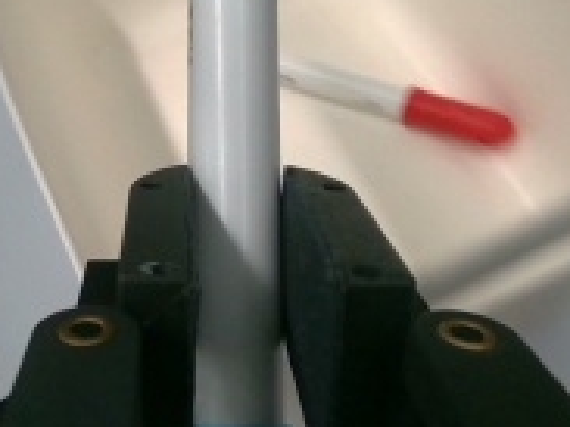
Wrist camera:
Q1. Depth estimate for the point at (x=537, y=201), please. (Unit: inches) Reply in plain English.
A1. Looking through the camera, the point at (x=537, y=201) is about 12.0 inches away.

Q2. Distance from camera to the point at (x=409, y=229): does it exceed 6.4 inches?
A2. Yes.

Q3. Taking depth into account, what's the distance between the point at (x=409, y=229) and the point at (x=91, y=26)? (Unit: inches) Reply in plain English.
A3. The segment joining the point at (x=409, y=229) and the point at (x=91, y=26) has a length of 7.7 inches.

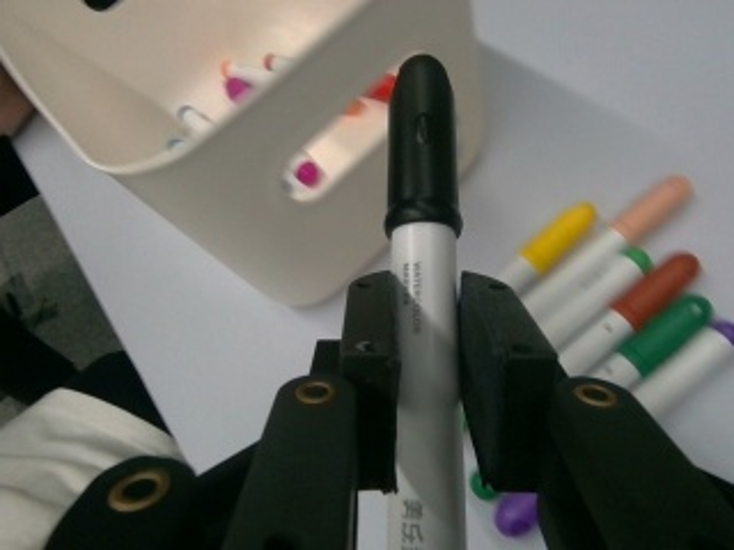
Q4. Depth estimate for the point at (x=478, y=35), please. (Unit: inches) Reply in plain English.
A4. Looking through the camera, the point at (x=478, y=35) is about 13.9 inches away.

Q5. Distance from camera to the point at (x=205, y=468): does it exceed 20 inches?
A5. No.

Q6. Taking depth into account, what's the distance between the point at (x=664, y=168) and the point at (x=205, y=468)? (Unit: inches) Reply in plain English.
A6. The segment joining the point at (x=664, y=168) and the point at (x=205, y=468) has a length of 11.8 inches.

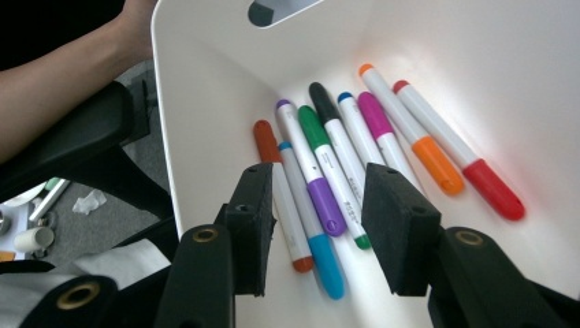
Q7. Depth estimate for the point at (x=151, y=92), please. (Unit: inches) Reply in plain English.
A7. Looking through the camera, the point at (x=151, y=92) is about 52.9 inches away.

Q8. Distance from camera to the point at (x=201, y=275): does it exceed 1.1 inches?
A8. Yes.

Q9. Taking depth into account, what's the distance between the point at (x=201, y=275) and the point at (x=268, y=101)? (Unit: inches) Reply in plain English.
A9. The segment joining the point at (x=201, y=275) and the point at (x=268, y=101) has a length of 9.1 inches.

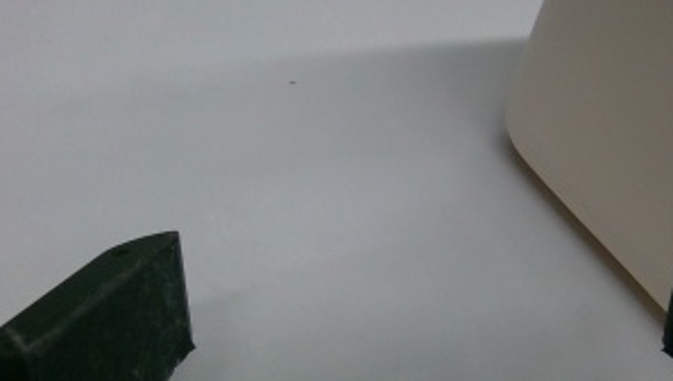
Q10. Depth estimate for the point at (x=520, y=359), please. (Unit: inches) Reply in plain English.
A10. Looking through the camera, the point at (x=520, y=359) is about 5.4 inches away.

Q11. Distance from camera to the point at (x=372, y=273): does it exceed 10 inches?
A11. No.

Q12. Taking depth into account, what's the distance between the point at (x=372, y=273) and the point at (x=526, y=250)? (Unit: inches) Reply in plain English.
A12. The segment joining the point at (x=372, y=273) and the point at (x=526, y=250) has a length of 2.2 inches.

